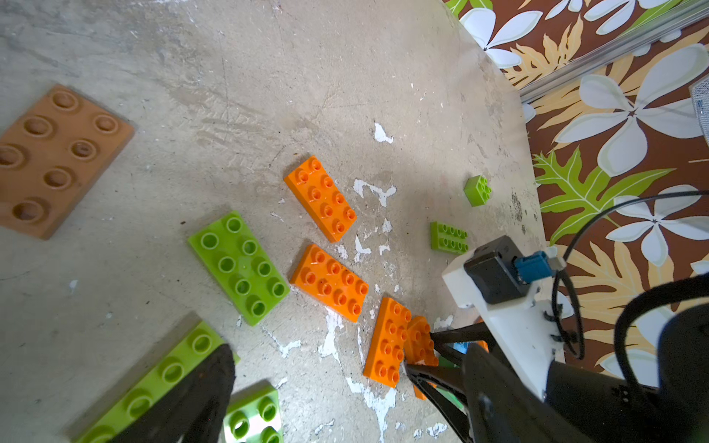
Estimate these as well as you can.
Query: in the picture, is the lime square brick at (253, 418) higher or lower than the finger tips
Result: Lower.
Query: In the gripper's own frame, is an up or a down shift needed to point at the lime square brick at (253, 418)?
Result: Down.
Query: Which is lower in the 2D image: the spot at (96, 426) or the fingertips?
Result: The spot at (96, 426).
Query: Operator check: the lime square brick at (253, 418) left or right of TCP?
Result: Left.
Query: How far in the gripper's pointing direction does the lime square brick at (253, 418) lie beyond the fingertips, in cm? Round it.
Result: 2 cm.
